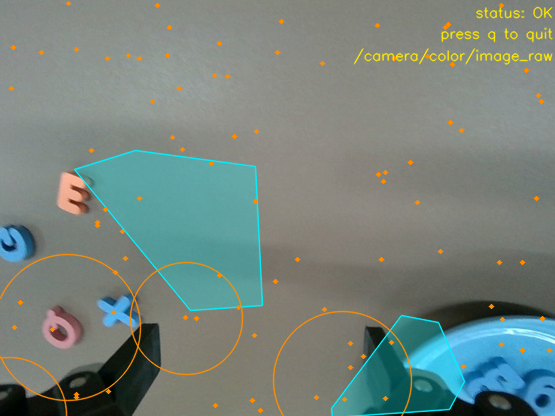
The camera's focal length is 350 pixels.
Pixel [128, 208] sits 0.280 metres from the camera.
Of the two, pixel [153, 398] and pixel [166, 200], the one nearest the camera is pixel [166, 200].
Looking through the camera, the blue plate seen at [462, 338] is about 0.247 metres away.
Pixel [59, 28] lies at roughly 0.255 metres from the camera.
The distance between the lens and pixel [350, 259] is 0.260 metres.
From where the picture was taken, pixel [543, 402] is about 0.251 metres away.
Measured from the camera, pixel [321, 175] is 0.249 metres away.
